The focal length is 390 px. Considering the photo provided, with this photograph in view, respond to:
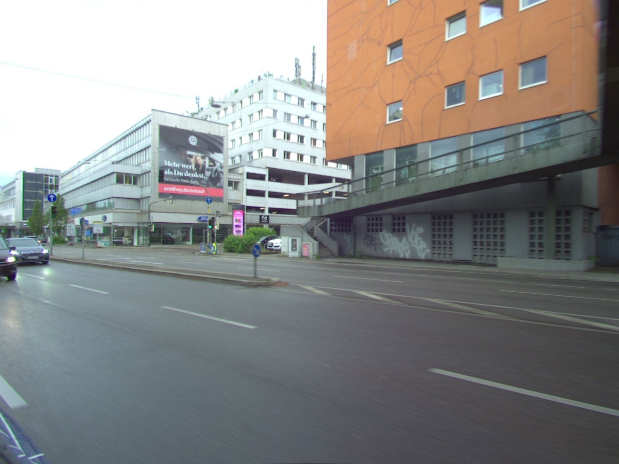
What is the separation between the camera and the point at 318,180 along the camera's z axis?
78.9 meters

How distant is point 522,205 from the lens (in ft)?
64.7

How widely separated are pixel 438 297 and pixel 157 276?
1033 centimetres

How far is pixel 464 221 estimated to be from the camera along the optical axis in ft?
72.6

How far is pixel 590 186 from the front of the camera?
18.7 m

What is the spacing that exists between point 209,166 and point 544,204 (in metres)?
49.1

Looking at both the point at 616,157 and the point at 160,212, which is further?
the point at 160,212

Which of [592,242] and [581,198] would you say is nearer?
[581,198]

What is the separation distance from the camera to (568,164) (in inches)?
630

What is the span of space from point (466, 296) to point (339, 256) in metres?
19.6

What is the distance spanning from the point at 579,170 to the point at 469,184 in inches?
181

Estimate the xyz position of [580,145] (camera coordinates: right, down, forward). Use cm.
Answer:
(1058, -328, 1502)

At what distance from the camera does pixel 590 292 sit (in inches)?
411

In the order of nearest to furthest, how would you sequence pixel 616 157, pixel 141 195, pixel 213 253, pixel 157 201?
pixel 616 157
pixel 213 253
pixel 157 201
pixel 141 195

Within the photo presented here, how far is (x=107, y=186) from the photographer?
5840 cm

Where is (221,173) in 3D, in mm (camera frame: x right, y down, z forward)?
(-13819, -8929, 60513)

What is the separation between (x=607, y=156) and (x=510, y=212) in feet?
19.1

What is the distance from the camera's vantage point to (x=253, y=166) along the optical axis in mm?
68306

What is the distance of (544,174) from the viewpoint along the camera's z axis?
1752cm

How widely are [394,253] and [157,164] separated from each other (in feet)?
133

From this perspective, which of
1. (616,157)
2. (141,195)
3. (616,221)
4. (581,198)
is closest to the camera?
(616,157)

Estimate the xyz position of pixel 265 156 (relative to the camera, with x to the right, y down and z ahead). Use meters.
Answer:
(-7.56, -12.51, 65.74)

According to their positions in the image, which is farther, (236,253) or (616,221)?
(236,253)
